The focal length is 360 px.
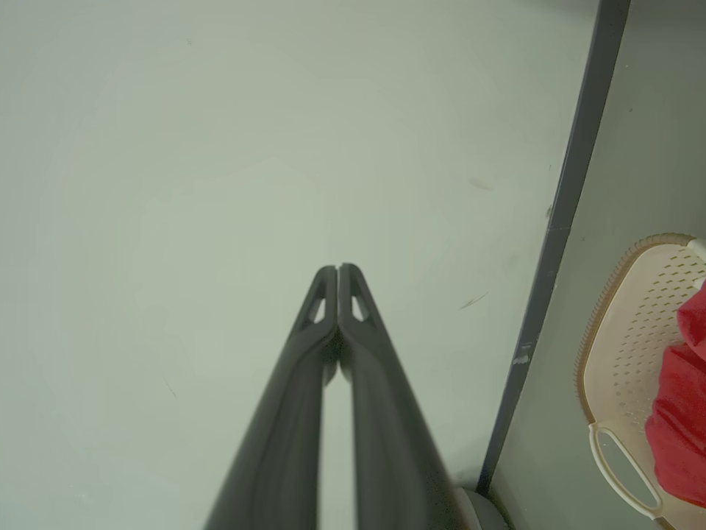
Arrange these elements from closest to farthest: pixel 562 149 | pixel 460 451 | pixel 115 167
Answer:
pixel 115 167 < pixel 562 149 < pixel 460 451

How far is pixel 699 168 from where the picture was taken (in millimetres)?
453

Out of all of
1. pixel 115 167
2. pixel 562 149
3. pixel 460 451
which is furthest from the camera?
pixel 460 451

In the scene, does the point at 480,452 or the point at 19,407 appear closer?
the point at 19,407

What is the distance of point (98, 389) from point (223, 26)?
2.240 ft

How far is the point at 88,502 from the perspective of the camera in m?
0.89

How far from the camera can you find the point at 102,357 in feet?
2.10

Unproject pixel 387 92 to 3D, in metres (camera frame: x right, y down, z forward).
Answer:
(0.047, -0.234, 0.495)

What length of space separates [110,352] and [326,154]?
535mm

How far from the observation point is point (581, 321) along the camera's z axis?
2.284ft

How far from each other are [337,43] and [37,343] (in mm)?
690

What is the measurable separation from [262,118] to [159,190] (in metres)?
0.18

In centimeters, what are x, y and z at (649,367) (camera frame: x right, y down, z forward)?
(38.1, 13.2, 49.1)

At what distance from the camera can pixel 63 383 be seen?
0.64 meters

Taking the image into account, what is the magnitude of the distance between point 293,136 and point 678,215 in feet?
1.69

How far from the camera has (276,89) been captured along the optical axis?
46.9 cm

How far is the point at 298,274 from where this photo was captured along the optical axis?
64.2 cm

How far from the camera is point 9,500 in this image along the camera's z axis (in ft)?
2.70

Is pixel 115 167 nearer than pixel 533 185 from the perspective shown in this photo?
Yes

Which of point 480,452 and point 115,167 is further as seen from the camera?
point 480,452

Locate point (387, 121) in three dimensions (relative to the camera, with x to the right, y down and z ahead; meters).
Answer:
(0.050, -0.204, 0.519)

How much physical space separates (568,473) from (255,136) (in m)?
0.91

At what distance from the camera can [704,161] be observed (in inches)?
17.53
